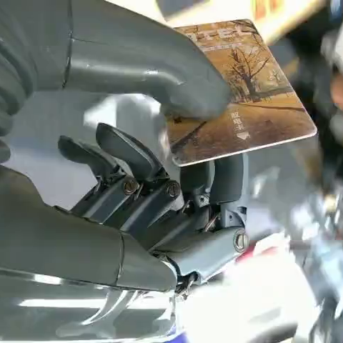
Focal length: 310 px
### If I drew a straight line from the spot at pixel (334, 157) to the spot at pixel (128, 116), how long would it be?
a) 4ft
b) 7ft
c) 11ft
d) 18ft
a

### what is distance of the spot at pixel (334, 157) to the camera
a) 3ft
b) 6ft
b

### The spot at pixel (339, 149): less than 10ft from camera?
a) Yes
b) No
a

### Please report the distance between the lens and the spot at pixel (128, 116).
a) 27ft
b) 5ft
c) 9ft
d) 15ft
b

